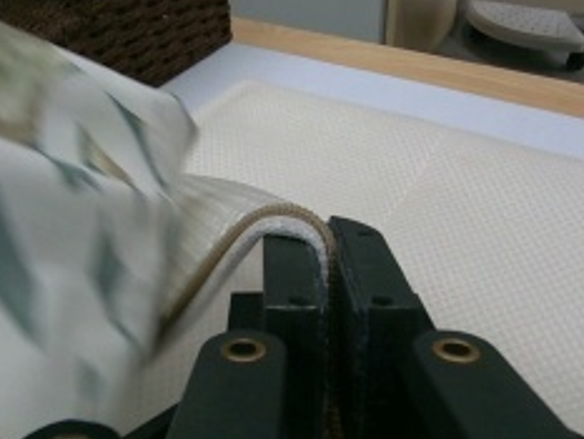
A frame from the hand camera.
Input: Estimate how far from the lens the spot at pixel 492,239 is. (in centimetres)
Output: Around 25.7cm.
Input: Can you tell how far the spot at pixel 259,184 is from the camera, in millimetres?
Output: Around 294mm.
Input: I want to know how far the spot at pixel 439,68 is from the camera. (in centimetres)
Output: Around 42.6cm.
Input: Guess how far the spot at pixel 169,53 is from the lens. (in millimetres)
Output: Around 387mm.
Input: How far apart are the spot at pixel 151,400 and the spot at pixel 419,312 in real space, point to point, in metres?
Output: Around 0.142m.
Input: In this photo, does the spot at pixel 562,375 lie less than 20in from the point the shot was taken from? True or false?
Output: True.
